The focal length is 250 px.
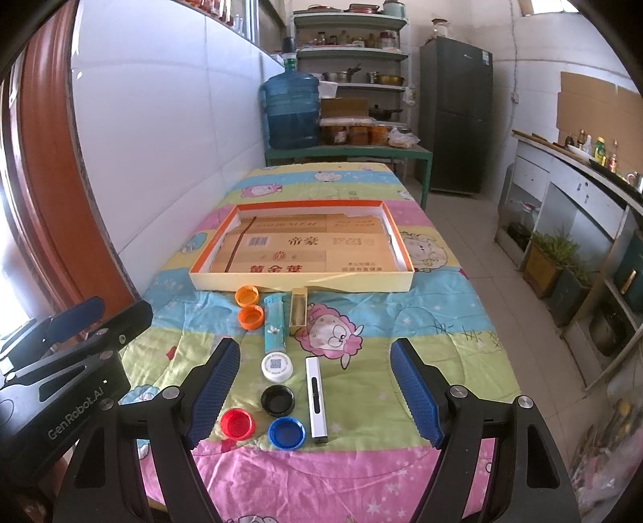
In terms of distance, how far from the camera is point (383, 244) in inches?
15.49

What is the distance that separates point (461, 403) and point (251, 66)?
1.197 metres

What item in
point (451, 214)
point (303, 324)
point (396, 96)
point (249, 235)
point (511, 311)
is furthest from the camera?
point (396, 96)

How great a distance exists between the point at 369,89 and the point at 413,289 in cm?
225.0

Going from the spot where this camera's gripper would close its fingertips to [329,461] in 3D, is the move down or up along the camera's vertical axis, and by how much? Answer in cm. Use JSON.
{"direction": "down", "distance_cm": 11.6}

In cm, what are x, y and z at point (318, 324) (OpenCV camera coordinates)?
(0.2, 5.5, 27.9)

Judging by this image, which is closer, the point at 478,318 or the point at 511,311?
the point at 478,318

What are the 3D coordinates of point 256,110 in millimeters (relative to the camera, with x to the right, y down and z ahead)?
(-263, -721, 889)

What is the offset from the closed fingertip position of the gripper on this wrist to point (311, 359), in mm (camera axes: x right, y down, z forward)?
(-6, 40, 89)

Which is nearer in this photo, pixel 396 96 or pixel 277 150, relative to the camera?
pixel 277 150

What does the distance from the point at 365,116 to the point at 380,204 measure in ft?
2.927

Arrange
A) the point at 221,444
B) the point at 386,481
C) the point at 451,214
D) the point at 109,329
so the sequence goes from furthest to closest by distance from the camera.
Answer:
1. the point at 451,214
2. the point at 221,444
3. the point at 386,481
4. the point at 109,329

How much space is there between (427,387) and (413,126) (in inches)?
95.30

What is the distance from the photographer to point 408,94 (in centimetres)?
157.9

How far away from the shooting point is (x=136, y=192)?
311 mm

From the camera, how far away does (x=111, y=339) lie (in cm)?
9.3

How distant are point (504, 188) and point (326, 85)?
138.2 centimetres

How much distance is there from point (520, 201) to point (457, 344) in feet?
4.848

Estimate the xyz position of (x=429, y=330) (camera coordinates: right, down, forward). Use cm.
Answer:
(13.0, 6.3, 26.2)

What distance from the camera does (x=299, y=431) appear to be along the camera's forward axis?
0.184 metres

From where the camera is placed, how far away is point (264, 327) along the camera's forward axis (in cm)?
27.8

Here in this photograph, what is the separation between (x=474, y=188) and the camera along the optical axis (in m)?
1.909

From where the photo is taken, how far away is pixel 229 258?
0.380 meters

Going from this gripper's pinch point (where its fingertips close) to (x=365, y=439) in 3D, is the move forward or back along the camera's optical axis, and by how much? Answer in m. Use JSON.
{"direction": "forward", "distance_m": 0.045}

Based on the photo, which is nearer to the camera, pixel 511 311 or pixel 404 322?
pixel 404 322

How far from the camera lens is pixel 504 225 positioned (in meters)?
1.253

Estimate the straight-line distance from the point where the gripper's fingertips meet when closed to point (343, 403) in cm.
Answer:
11.2
